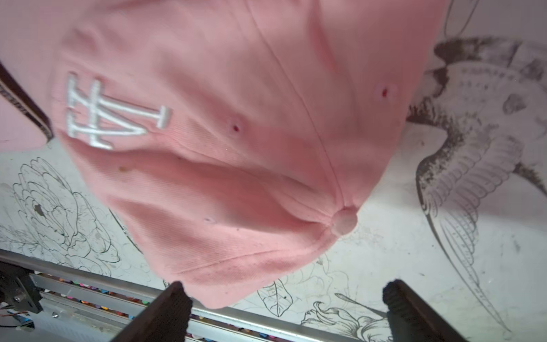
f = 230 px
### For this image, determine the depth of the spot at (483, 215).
Around 4in

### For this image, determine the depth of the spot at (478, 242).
Around 5in

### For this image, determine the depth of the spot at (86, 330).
Around 13in

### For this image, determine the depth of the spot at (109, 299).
Around 11in

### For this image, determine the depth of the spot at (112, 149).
Around 4in

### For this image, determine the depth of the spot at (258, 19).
Around 3in

